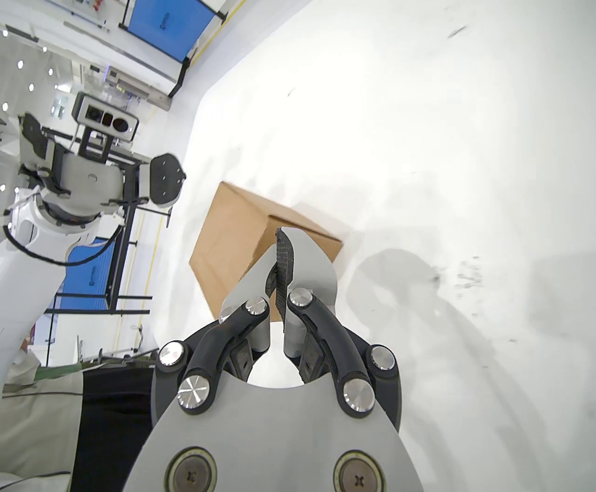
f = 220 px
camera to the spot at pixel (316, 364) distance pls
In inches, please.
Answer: Looks like 2.9 inches.
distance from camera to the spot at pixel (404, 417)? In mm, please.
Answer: That's 123 millimeters.
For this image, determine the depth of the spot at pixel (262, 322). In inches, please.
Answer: The depth is 3.2 inches.
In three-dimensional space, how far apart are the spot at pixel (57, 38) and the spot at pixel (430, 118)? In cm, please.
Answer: Straight line: 402.6 centimeters.
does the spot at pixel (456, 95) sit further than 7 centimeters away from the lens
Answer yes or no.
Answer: Yes.
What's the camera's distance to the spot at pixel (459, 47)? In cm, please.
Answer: Looks like 13.3 centimeters.
